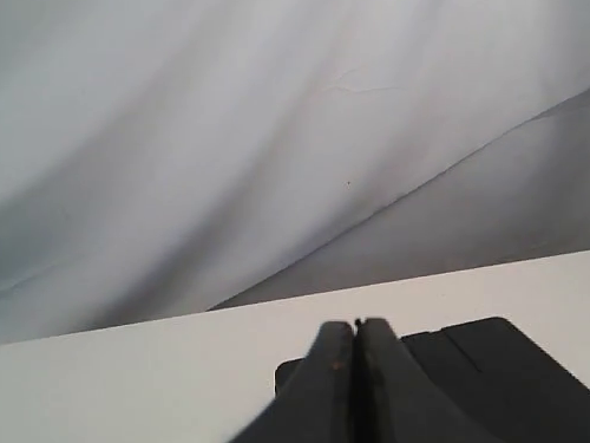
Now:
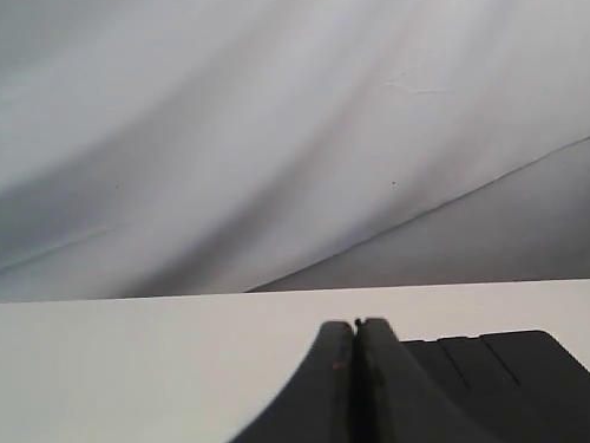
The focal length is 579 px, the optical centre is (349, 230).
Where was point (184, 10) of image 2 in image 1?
[115, 32]
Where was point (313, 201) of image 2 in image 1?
[269, 210]
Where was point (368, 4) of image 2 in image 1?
[302, 9]
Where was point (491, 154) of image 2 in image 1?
[440, 145]
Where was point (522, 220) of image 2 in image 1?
[477, 206]
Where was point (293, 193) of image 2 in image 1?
[248, 204]
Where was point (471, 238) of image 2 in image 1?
[430, 229]
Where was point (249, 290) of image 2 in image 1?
[214, 306]
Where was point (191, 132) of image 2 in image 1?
[137, 155]
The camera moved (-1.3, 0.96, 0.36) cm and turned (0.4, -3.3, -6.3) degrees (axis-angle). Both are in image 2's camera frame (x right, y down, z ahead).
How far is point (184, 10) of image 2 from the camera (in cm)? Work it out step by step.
Same point in image 1: (115, 32)
Lens distortion: small
With the camera's turn undone = (115, 32) rotated by (-0.4, 3.3, 6.3) degrees = (176, 18)
Parallax in x = 176 - 184 = -8 px, too small to triangulate
Estimated depth ≈ 79.8 cm
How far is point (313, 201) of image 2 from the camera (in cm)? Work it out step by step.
Same point in image 1: (269, 210)
Lens distortion: small
With the camera's turn undone = (269, 210) rotated by (-0.4, 3.3, 6.3) degrees = (305, 207)
Parallax in x = 305 - 313 = -8 px, too small to triangulate
Estimated depth ≈ 93.7 cm
